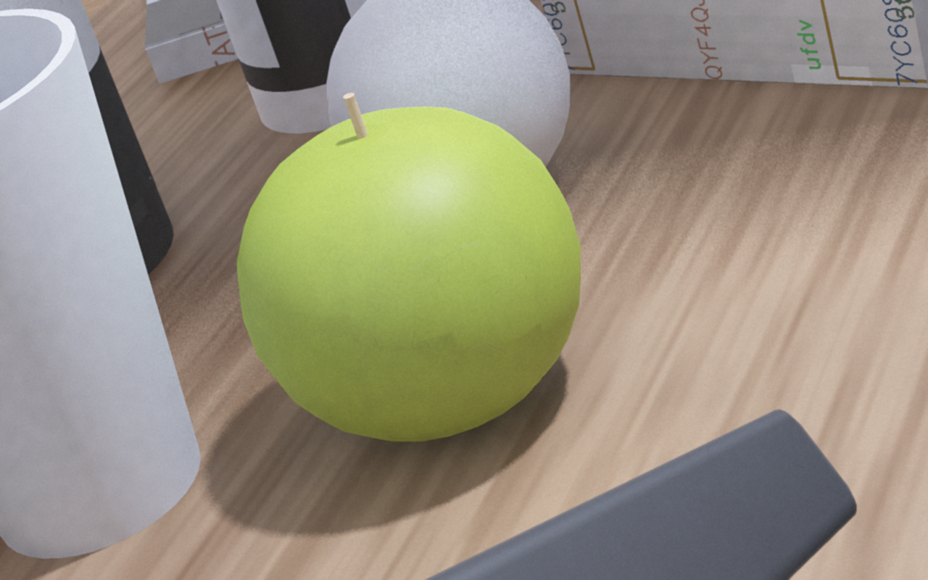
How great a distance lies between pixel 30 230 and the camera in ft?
1.402

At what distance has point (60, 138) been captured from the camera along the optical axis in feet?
1.405

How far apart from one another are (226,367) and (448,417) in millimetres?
102

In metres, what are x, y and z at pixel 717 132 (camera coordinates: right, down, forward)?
(0.071, -0.044, 0.562)

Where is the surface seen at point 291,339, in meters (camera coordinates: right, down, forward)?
(-0.038, 0.011, 0.439)

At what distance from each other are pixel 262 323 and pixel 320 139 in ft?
0.146

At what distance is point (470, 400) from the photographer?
44.2cm

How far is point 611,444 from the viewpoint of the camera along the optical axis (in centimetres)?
45.0

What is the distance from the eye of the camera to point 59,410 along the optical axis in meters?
0.449

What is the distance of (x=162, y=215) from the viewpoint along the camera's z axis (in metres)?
0.597

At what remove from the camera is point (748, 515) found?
24.4 cm

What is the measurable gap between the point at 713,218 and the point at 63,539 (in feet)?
0.601

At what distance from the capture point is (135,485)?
468 millimetres

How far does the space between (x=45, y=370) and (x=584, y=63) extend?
23.2cm

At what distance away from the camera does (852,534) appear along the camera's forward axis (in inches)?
15.77

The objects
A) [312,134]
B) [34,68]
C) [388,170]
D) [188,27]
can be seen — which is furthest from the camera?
[188,27]

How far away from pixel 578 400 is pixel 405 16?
121 mm

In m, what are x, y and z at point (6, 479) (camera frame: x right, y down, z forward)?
(-0.104, 0.043, 0.460)

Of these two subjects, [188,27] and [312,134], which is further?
[188,27]

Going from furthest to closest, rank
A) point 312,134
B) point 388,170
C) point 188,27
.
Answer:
point 188,27 > point 312,134 > point 388,170

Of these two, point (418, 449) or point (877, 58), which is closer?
point (418, 449)

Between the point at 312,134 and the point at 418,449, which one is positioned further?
the point at 312,134

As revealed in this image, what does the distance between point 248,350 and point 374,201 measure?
113 mm
